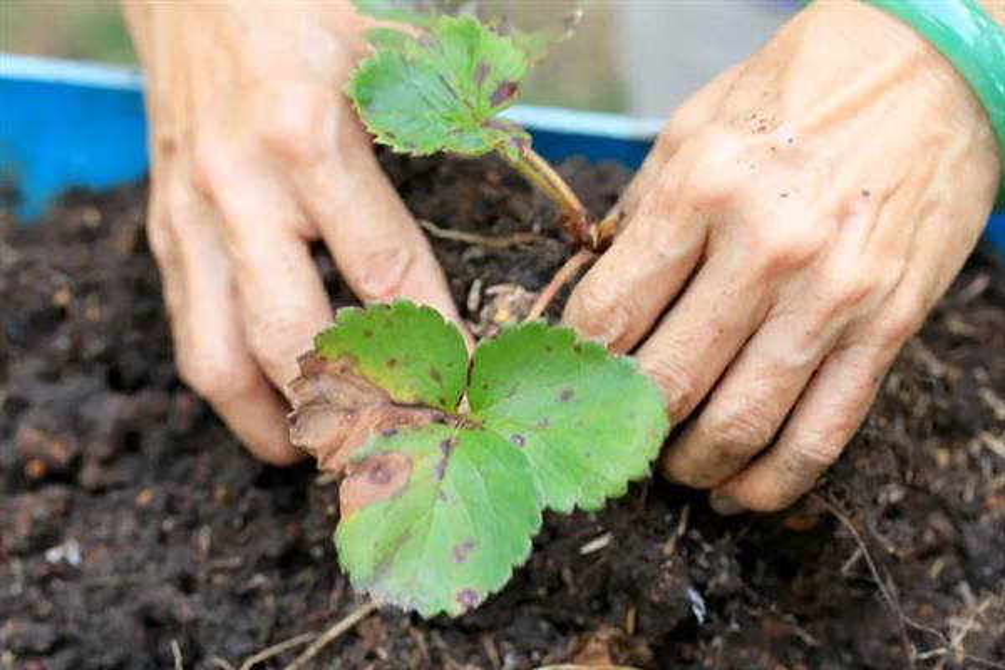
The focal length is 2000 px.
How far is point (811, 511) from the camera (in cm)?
52.4
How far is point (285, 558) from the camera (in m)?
0.557
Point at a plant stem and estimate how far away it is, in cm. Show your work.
Position in the image: (553, 191)
Opposite edges: (521, 151), (590, 245)
Size in pixels = sqrt((590 - 521)**2 + (245 - 151)**2) = 117 px
Real size ~ 2.9 cm
Depth = focal length * real size / size in pixels = 2000 * 2.9 / 117 = 49.6 cm
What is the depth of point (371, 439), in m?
0.439
